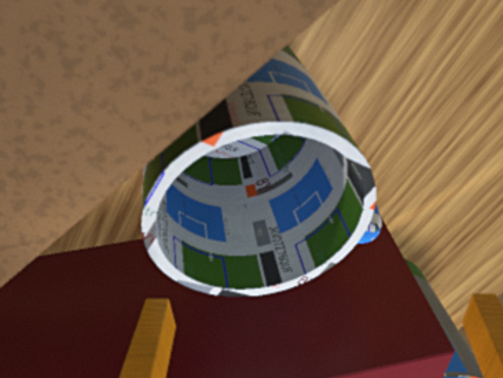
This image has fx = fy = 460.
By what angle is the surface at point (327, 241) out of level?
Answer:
89°
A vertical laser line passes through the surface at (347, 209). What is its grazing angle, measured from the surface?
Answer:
1°
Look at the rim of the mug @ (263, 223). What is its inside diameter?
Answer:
65 mm
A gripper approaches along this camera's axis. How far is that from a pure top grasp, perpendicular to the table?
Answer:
41°
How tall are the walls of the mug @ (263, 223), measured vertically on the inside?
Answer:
75 mm
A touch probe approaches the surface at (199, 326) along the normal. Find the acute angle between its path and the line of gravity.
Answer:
90°
